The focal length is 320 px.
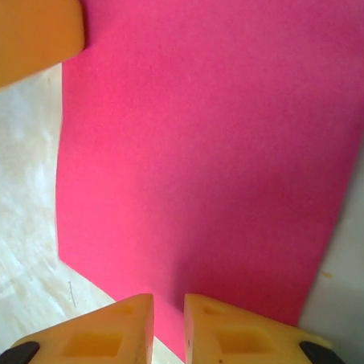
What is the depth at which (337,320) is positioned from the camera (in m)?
0.063

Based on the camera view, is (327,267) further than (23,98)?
No

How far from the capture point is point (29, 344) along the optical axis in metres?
0.060

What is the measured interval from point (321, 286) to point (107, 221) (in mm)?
69

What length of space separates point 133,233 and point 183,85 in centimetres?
4.9

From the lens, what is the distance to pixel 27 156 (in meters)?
0.138

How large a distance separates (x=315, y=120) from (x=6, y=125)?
139 millimetres

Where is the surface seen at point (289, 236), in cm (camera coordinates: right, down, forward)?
(2.2, 1.1, 6.6)

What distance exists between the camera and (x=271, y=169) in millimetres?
66

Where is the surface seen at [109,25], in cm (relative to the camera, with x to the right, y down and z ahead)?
(-2.0, -4.2, 8.5)

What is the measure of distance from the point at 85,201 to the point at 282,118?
0.077 meters

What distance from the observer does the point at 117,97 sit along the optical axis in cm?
9.0

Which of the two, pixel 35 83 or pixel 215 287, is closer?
pixel 215 287

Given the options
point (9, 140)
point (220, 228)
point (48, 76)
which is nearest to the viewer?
point (220, 228)

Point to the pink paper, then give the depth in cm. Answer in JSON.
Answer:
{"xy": [217, 153], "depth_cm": 7.4}

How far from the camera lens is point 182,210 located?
3.32 inches

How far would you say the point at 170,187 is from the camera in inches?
3.35

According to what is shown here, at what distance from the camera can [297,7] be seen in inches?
2.21
